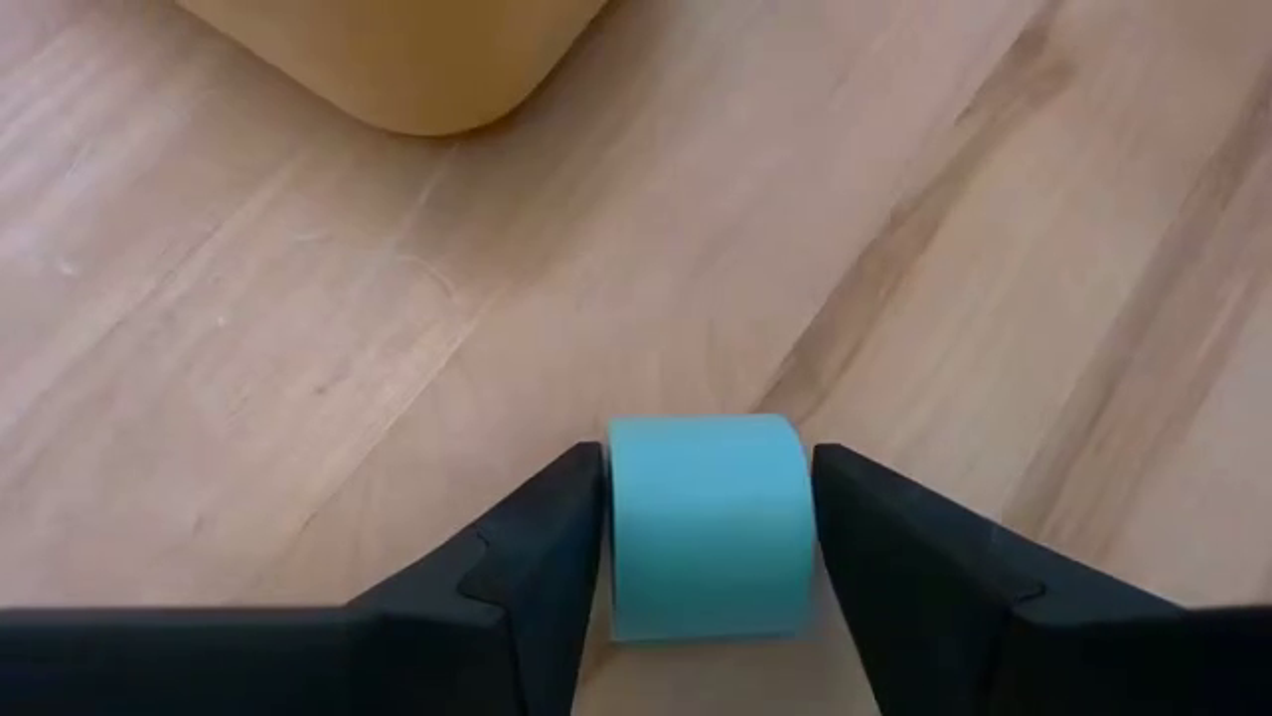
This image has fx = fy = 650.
Q: Could you estimate how far the cyan block is from the camera?
A: 9 cm.
Q: Any idea how wide the cyan block is?
A: 3 cm.
